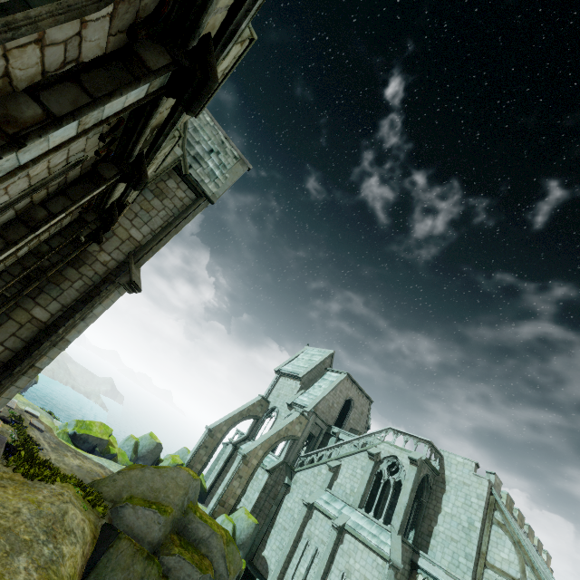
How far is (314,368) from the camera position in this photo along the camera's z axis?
35281 millimetres

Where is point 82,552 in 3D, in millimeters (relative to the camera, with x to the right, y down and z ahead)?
(-8284, 10496, 11602)

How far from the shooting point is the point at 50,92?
7.98 feet

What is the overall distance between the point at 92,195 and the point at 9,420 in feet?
62.6

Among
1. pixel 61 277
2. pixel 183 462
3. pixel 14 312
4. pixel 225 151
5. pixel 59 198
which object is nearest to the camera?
pixel 59 198

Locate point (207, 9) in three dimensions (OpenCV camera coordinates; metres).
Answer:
(-0.80, -2.72, 2.81)

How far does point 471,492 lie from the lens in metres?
20.6

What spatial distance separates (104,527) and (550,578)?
31.2 m

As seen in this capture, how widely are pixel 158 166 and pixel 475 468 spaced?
2780 cm

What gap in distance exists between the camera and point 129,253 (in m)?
12.5

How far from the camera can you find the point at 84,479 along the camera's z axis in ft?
56.4

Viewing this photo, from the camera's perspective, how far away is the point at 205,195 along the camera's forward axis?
1460cm

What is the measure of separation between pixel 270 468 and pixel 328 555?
28.6 ft

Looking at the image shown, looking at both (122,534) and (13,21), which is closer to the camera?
(13,21)

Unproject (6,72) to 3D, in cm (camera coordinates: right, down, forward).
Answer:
(-207, -158, 212)

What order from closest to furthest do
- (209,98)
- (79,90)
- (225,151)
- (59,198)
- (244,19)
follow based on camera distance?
(79,90)
(244,19)
(59,198)
(209,98)
(225,151)

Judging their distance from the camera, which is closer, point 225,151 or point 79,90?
point 79,90

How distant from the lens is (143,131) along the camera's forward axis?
186 inches

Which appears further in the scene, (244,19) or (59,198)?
(59,198)

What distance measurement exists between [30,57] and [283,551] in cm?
2852

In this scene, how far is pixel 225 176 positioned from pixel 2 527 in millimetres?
16936

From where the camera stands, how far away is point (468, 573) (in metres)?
18.0

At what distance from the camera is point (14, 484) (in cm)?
1184
